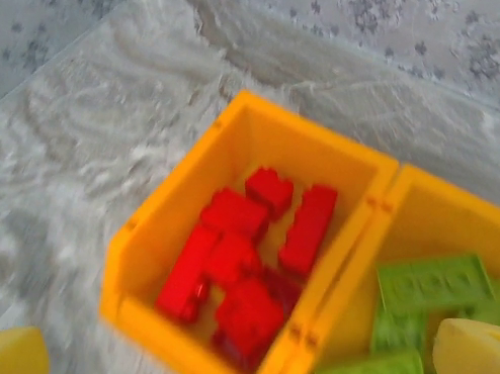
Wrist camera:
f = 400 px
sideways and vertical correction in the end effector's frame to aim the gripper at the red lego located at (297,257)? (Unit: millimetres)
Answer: right by 40 mm, down by 80 mm
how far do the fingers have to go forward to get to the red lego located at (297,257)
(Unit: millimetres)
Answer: 152 mm
